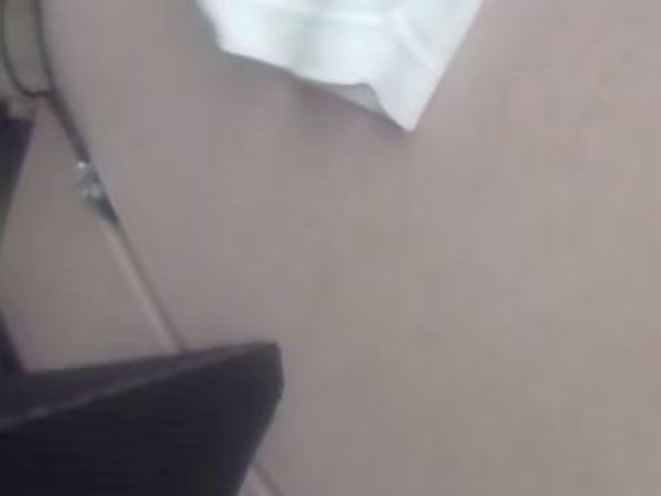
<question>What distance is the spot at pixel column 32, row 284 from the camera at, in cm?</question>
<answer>49.9 cm</answer>
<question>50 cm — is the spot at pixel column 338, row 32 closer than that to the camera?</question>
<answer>Yes</answer>
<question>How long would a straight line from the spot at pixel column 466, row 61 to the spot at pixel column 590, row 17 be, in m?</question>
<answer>0.046 m</answer>
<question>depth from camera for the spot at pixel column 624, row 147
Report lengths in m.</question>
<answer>0.178 m</answer>
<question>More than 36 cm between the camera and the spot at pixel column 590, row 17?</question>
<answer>No</answer>
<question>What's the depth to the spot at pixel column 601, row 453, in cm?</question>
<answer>20.2 cm</answer>
